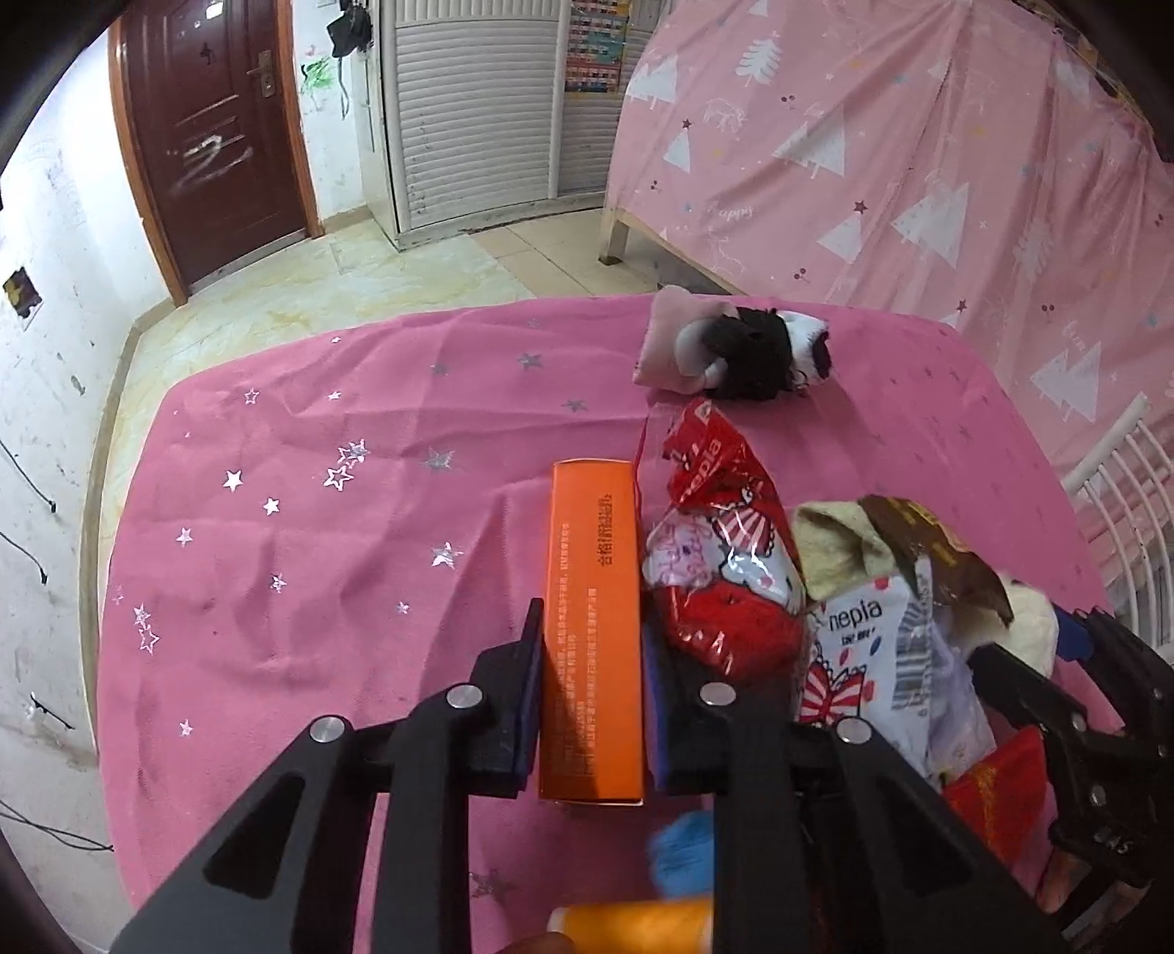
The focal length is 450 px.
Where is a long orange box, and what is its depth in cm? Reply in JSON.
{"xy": [593, 720], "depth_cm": 9.1}
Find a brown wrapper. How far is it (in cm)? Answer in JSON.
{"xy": [910, 531], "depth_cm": 10.5}
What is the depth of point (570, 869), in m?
0.090
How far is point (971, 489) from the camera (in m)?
0.181
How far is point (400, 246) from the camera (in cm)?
161.6
